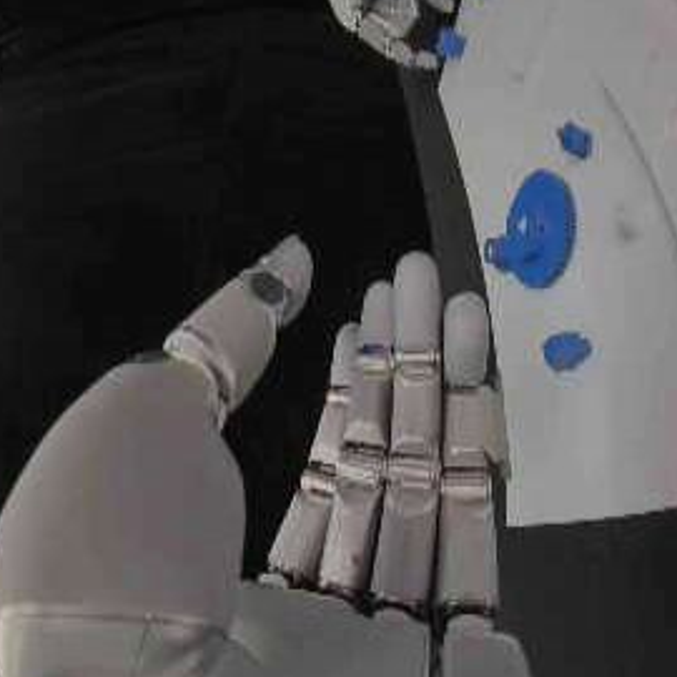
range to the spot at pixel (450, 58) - 13.1 in
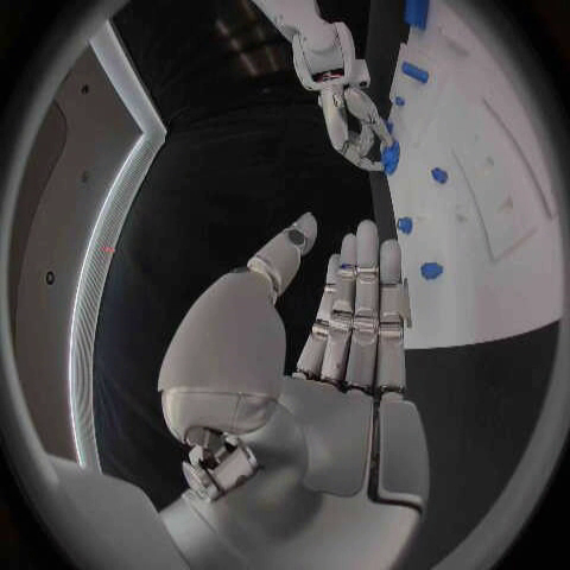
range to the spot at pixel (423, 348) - 7.1 in
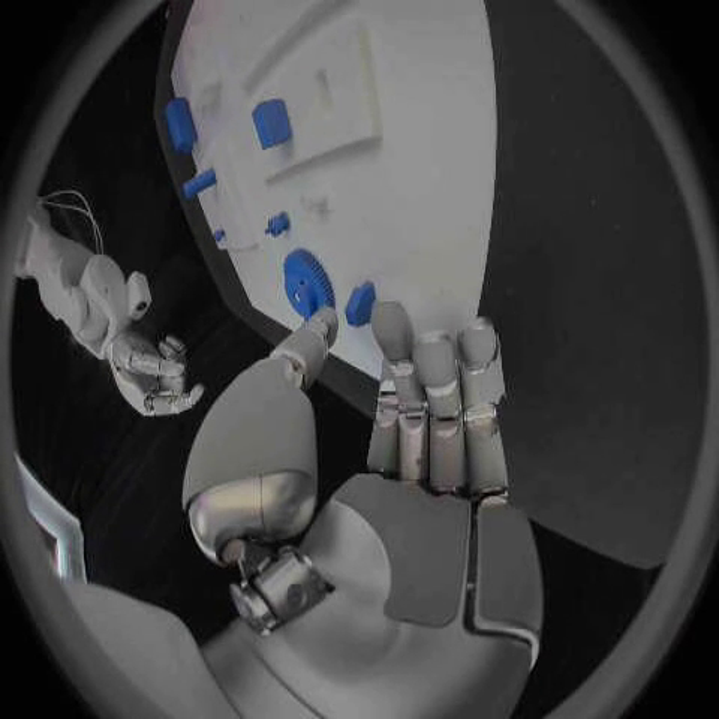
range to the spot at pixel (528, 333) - 3.9 in
